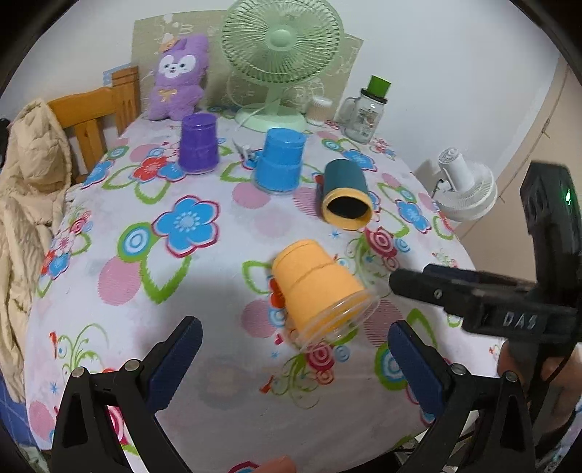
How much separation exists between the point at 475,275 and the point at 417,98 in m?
0.699

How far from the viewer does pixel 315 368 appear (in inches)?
7.24

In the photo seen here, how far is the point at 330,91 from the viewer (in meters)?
0.505

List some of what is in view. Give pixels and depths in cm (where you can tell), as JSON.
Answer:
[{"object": "beige jacket", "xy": [26, 181]}, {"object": "purple cup", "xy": [199, 147], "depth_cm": 26.5}, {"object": "blue cup", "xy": [280, 163], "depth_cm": 27.1}, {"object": "green fan", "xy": [280, 43]}, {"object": "orange cup", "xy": [316, 287], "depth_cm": 16.4}, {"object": "glass jar", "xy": [365, 116]}]

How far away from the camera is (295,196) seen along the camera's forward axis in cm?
31.3

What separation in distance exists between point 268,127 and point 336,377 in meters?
0.462

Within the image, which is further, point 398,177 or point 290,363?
point 398,177

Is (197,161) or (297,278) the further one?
(197,161)

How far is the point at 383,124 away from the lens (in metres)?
0.613

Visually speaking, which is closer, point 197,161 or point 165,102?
point 197,161

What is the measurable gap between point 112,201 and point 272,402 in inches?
12.57

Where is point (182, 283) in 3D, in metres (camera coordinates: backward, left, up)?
(-0.201, 0.110, -0.029)

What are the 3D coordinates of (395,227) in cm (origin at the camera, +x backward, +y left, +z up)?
(-33.1, -16.3, 4.3)

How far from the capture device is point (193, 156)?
272 millimetres

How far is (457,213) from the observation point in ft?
2.154

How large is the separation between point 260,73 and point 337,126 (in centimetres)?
31.1

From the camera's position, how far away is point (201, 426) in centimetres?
13.0

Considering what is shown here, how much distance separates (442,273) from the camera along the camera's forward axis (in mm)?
179
